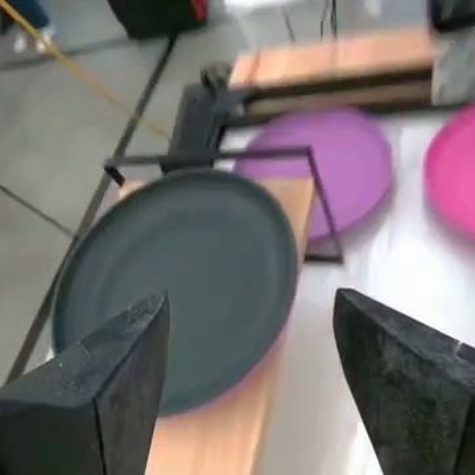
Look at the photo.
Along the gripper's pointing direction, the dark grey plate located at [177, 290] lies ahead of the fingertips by 18.5 cm.
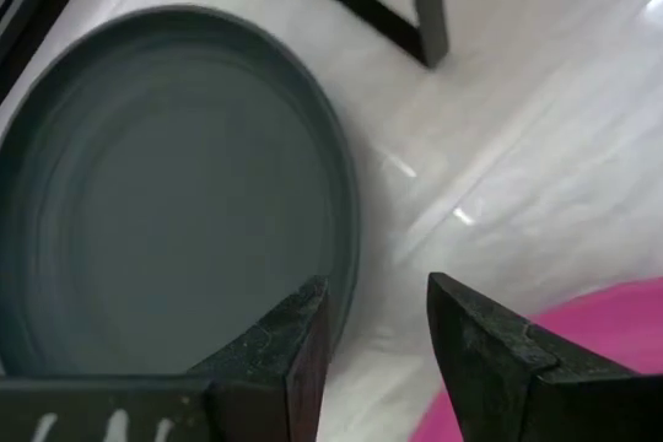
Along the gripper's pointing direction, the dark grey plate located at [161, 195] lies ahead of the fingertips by 9.9 cm.
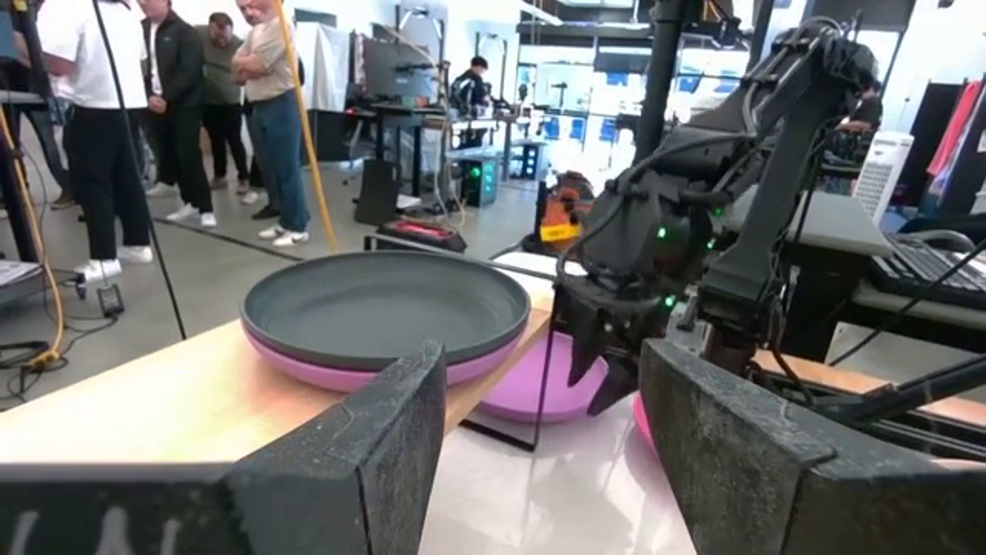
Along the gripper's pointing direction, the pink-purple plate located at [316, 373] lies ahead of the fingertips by 15.1 cm.
